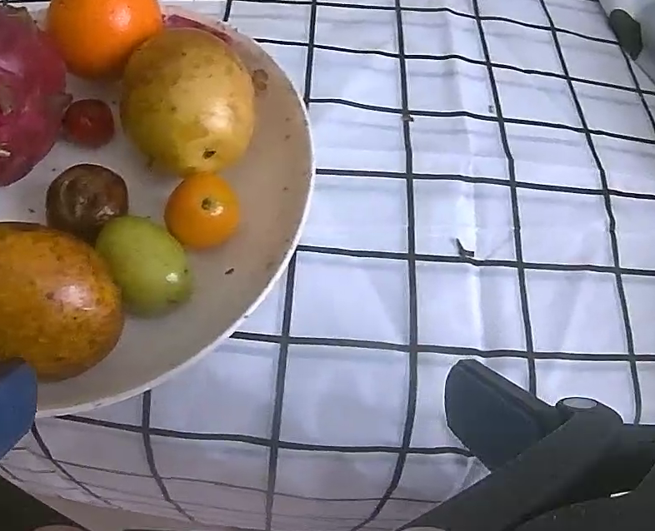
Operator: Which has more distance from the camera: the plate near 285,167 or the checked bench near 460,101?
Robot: the checked bench
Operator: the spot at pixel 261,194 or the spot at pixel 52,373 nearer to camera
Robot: the spot at pixel 52,373
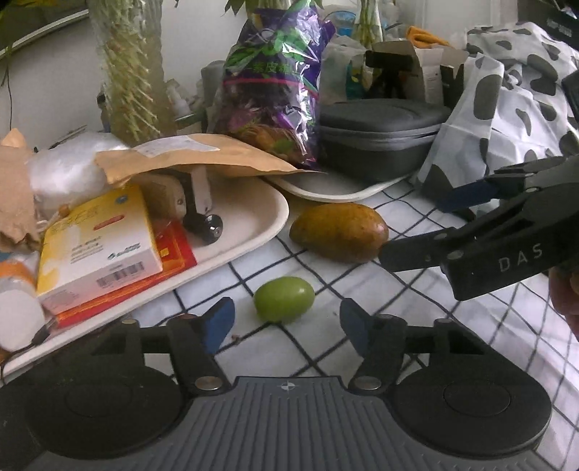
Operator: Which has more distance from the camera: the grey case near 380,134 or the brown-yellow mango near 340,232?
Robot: the grey case
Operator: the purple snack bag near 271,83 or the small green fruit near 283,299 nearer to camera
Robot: the small green fruit
